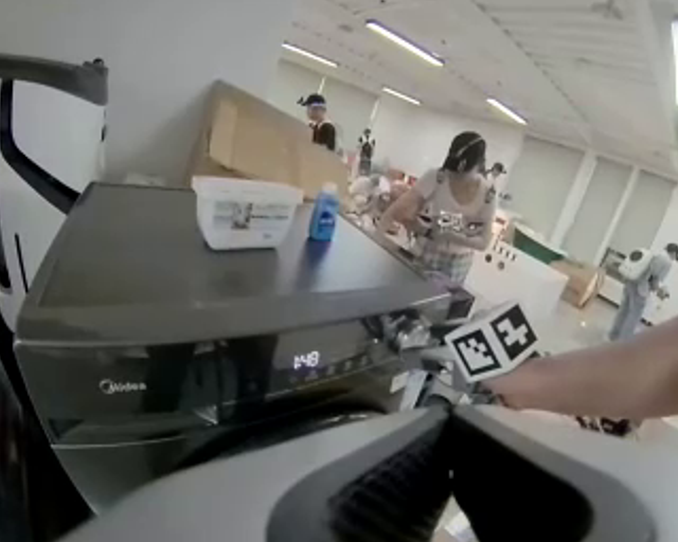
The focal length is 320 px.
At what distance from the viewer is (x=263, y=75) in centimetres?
153.1

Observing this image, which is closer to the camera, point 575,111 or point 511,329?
point 511,329

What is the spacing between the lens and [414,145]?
16.599 ft

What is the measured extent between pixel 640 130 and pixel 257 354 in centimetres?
494.5

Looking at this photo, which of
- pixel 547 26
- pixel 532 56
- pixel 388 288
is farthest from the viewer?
pixel 532 56

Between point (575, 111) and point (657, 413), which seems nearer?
point (657, 413)

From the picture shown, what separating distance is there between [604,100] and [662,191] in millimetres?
1829

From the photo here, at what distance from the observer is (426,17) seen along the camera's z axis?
9.633 feet

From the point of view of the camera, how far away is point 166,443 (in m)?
0.35

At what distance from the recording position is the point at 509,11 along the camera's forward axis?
6.864 ft

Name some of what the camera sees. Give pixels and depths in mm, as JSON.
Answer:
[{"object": "machine", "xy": [179, 329], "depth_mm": 331}]

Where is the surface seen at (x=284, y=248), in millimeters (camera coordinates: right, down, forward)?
(-95, -39, 579)

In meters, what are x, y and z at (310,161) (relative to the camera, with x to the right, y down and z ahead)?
(-0.121, -0.417, 1.224)

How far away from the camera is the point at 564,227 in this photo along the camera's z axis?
406.4 centimetres

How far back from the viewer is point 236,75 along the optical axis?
4.769ft

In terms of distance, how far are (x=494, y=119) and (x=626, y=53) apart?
272.3cm

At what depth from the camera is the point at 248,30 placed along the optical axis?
1.36 m

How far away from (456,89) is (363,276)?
515.1cm
